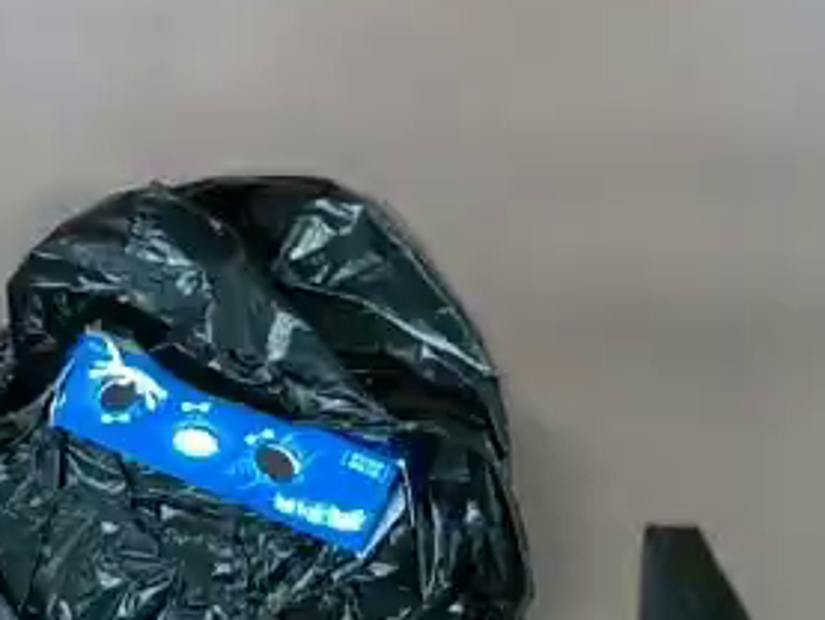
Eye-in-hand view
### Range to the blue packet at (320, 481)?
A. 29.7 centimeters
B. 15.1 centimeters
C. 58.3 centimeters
C

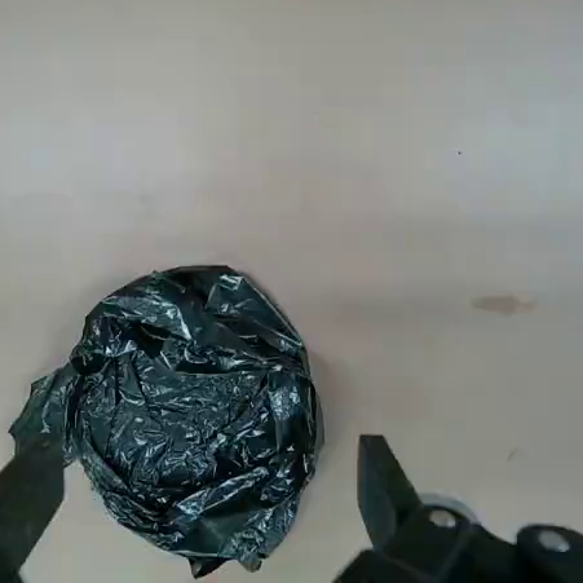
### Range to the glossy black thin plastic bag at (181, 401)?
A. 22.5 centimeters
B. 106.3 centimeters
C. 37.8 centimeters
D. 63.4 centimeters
D

